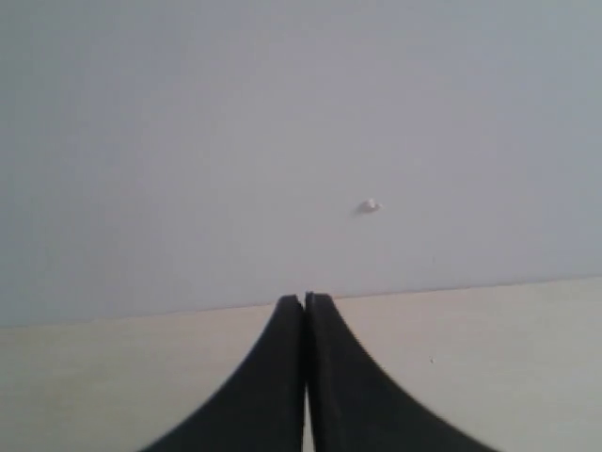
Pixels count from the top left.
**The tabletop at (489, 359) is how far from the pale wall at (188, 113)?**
42.1 centimetres

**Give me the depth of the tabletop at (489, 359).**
51.2 centimetres

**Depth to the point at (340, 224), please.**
57.9 centimetres

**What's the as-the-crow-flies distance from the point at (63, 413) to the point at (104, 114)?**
29.9 centimetres

